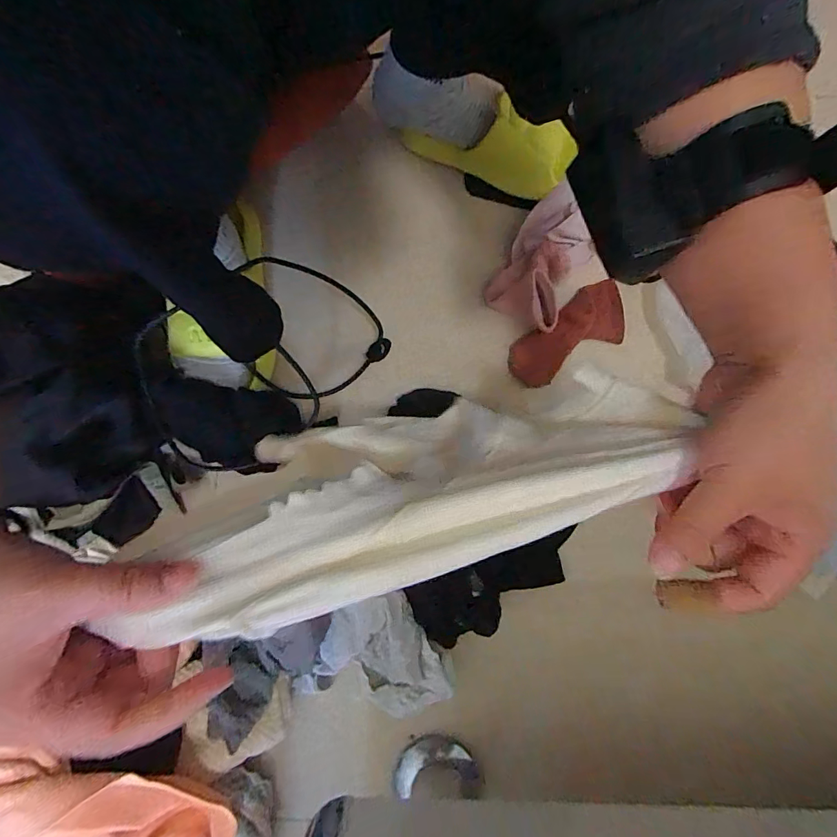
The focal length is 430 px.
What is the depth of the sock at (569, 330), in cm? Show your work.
Edges: (508, 368), (622, 303)
Actual span ≈ 14.5 cm
Span in the image = sqrt((622 - 508)^2 + (368 - 303)^2) = 131 px
Distance = focal length * actual span / span in the image = 430 * 14.5 / 131 = 47.6 cm
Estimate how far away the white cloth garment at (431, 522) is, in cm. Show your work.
Edges: (91, 628), (700, 417)
Actual span ≈ 37.7 cm
Span in the image = sqrt((700 - 91)^2 + (628 - 417)^2) = 645 px
Distance = focal length * actual span / span in the image = 430 * 37.7 / 645 = 25.1 cm
